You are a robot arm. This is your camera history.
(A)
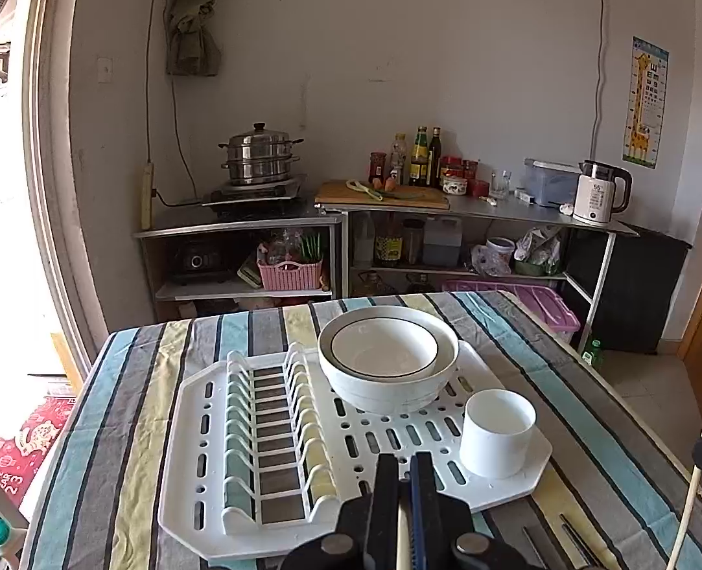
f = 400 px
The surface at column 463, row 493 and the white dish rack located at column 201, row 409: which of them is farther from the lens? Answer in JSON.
{"answer": "white dish rack located at column 201, row 409"}
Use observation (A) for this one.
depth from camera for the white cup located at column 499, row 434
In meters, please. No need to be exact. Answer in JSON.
{"answer_m": 0.31}
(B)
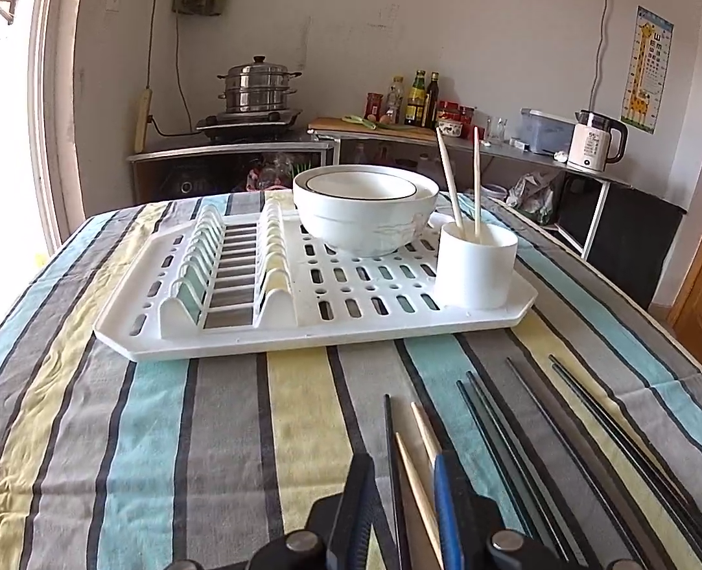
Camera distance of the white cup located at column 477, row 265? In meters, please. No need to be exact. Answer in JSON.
{"answer_m": 0.31}
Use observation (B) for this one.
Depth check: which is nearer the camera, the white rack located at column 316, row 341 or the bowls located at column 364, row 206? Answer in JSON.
{"answer": "white rack"}
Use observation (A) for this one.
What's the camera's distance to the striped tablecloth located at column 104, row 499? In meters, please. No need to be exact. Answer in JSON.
{"answer_m": 0.31}
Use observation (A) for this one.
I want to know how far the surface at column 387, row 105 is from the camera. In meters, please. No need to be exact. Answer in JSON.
{"answer_m": 1.56}
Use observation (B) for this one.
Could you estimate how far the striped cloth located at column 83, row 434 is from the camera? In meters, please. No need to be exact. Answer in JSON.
{"answer_m": 0.20}
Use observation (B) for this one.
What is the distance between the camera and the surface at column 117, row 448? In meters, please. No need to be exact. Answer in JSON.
{"answer_m": 0.20}
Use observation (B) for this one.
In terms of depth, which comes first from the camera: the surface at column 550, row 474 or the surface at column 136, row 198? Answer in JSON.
{"answer": "surface at column 550, row 474"}
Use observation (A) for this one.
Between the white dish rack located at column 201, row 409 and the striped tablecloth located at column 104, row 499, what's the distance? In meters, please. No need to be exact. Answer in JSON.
{"answer_m": 0.16}
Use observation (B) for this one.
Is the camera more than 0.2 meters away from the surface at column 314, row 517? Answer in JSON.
{"answer": false}
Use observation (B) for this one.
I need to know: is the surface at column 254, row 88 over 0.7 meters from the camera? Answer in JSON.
{"answer": true}
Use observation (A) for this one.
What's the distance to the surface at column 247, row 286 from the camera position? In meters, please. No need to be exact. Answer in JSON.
{"answer_m": 1.41}
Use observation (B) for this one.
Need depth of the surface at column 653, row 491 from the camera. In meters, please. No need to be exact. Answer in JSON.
{"answer_m": 0.17}
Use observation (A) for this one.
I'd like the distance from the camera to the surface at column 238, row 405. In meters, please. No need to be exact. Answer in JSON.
{"answer_m": 0.44}
